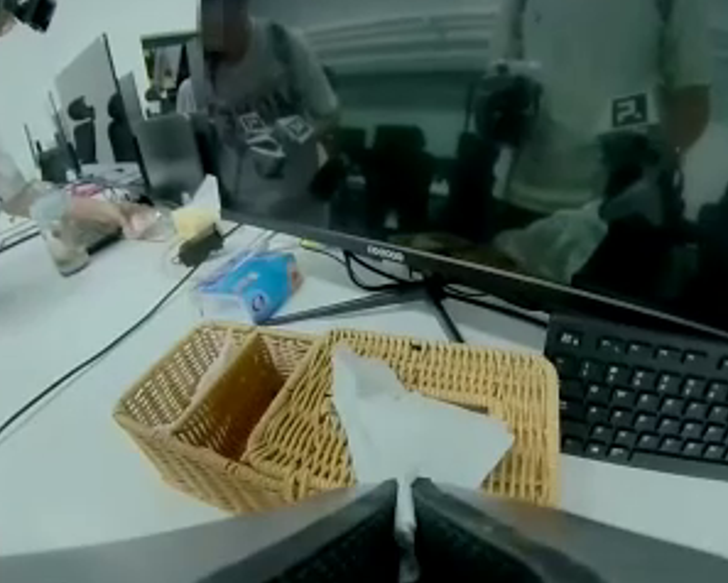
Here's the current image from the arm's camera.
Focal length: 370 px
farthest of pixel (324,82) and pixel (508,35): pixel (324,82)
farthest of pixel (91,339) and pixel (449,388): pixel (91,339)
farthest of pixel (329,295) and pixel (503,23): pixel (329,295)
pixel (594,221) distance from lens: 23.3 centimetres
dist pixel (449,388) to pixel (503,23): 26.1 centimetres
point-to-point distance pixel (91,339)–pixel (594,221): 65.8 centimetres
